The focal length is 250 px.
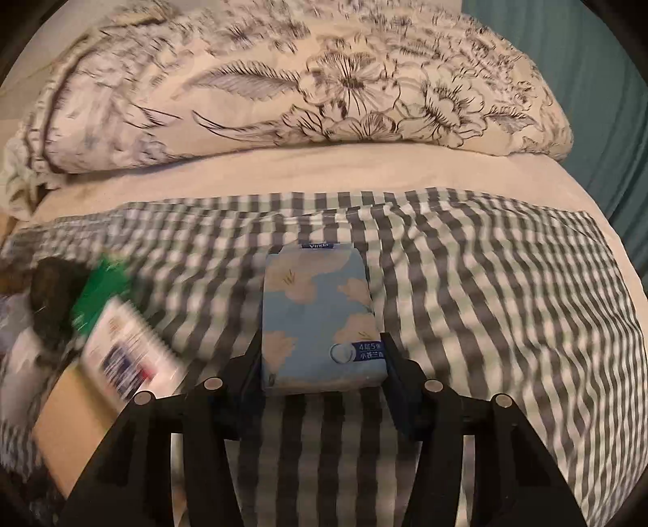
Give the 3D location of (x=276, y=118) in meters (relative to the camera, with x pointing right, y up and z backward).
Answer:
(-0.048, 0.156, -0.216)

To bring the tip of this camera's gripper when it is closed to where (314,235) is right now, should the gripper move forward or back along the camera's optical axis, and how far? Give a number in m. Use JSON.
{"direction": "forward", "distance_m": 0.045}

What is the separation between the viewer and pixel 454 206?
0.567ft

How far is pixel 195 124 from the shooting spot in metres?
0.208

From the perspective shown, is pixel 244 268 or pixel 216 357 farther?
pixel 244 268

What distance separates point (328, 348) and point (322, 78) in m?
0.247

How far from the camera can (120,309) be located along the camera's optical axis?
4.17 inches

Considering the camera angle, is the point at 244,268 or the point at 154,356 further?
the point at 244,268

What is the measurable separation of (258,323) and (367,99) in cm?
23.4

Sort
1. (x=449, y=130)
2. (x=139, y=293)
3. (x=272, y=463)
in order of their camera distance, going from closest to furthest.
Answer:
(x=272, y=463) → (x=139, y=293) → (x=449, y=130)

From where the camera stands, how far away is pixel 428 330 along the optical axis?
4.88 inches

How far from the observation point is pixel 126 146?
203mm

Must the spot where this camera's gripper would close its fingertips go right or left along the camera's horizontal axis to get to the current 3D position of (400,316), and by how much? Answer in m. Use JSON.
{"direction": "right", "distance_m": 0.041}

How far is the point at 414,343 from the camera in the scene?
12.1 cm

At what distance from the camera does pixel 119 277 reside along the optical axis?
12.4cm

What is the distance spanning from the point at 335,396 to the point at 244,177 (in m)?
0.207

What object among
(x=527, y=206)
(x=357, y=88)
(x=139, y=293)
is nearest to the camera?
(x=139, y=293)

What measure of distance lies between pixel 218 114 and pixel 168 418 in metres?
0.262

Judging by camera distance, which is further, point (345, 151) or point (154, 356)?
point (345, 151)

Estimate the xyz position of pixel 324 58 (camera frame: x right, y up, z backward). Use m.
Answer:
(0.000, 0.225, -0.192)

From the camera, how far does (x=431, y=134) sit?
0.807 feet

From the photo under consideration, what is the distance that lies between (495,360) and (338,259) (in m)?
0.103

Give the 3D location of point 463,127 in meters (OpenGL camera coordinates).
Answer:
(0.172, 0.178, -0.235)

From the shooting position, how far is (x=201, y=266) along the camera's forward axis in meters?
0.160

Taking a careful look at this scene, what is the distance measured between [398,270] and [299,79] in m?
0.210

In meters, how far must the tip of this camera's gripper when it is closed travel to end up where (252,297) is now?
0.051

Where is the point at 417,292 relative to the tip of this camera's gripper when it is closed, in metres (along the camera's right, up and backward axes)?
(0.053, 0.025, -0.009)
